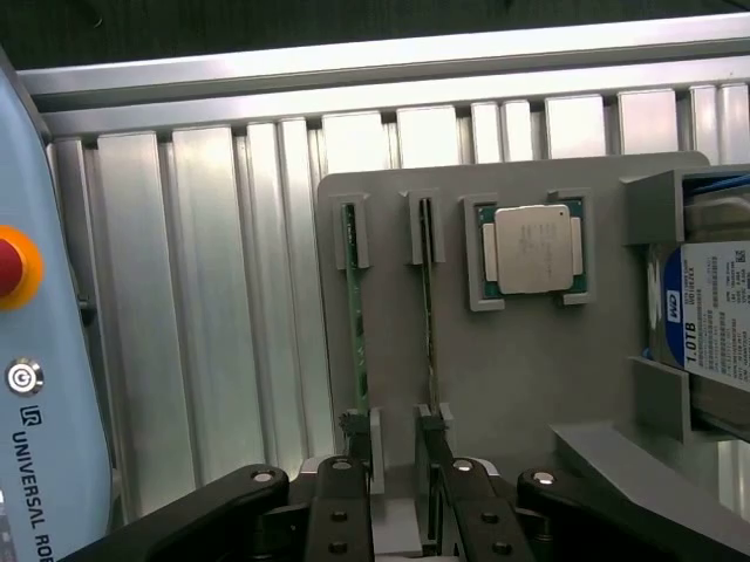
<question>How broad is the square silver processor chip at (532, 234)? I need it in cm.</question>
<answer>3.8 centimetres</answer>
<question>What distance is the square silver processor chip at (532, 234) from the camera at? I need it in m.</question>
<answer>0.228 metres</answer>
